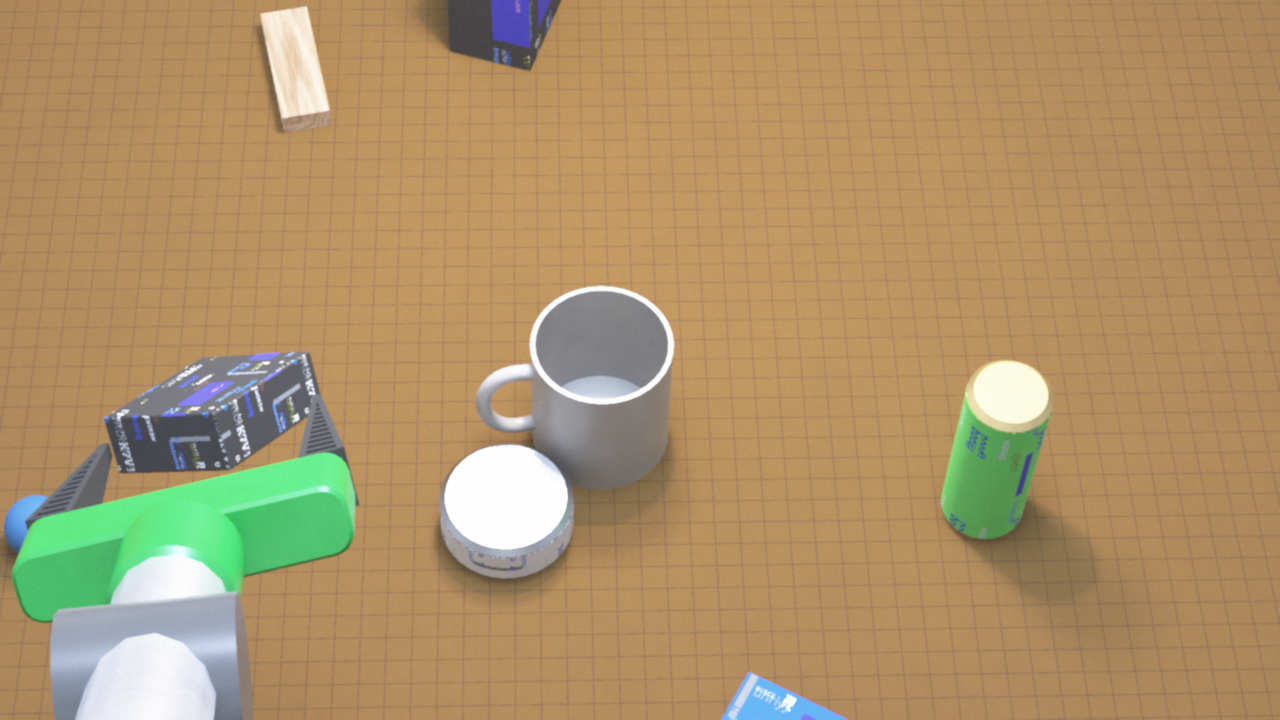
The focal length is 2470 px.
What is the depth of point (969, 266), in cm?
172.1
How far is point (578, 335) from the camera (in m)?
1.61
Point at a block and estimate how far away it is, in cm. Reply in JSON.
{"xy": [295, 70], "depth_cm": 178.7}
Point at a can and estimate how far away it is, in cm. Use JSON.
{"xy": [506, 510], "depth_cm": 155.7}
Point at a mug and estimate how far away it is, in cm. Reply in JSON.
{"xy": [594, 364], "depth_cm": 164.4}
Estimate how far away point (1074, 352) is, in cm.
168.0
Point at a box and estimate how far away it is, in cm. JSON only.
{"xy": [213, 413], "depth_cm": 114.8}
